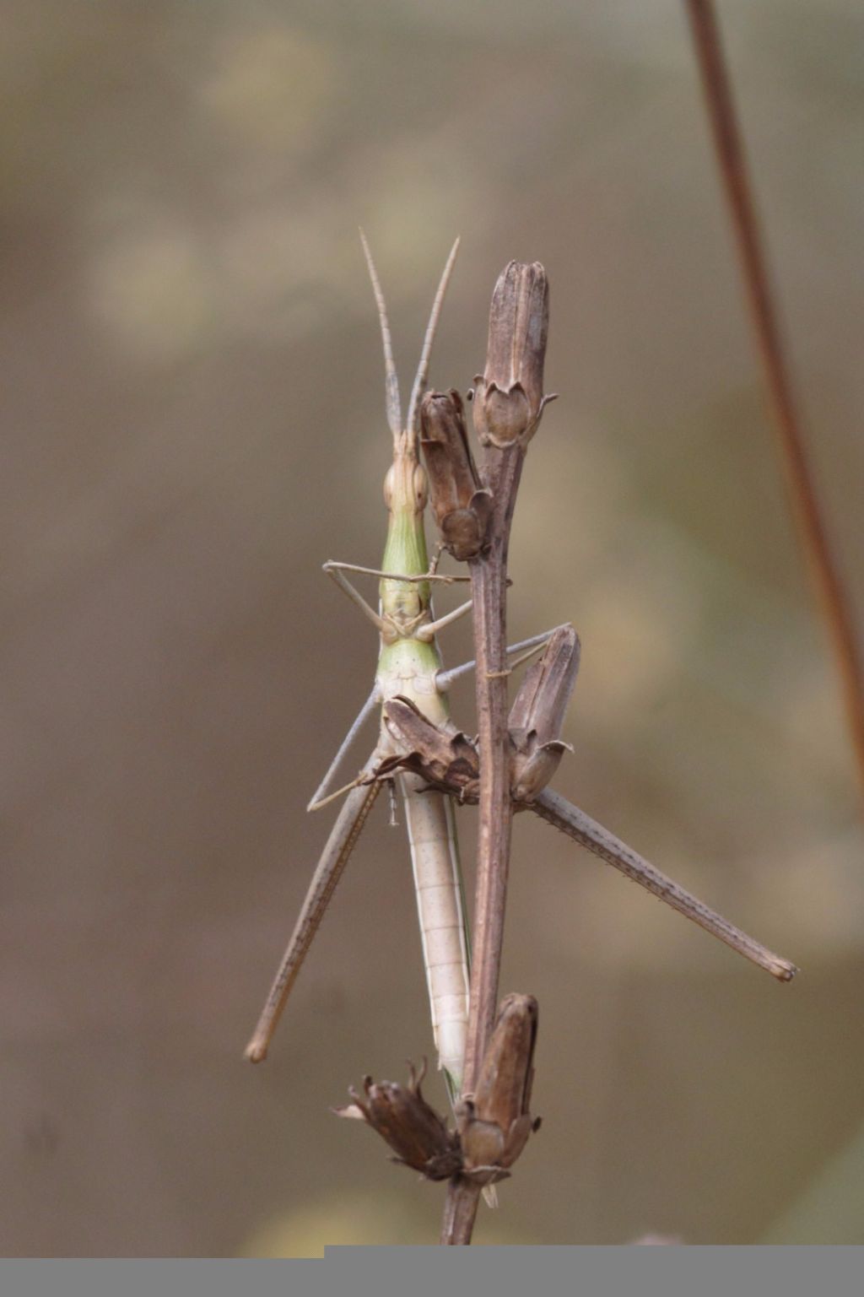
Estimate the distance from the camera to the dried plant stem seen at 494,802. Report lengths in centimetres. Answer: 11.4 cm
Let me know whether the dried seed capsule seen at 501,1094 is farther from the camera than 20 cm. Write 1 for yes and 0 for no. Answer: 0
How far from the camera would you say the dried flower head seen at 407,1125 is in centimetres? Answer: 10.9 cm
